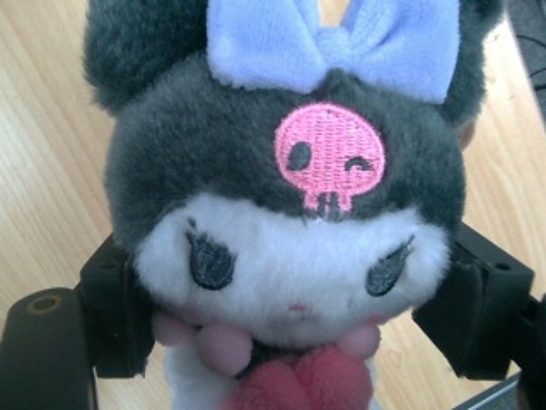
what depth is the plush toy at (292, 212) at roughly 5.9 cm
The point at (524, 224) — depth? roughly 35.8 cm
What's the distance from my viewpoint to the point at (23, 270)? roughly 28.3 cm
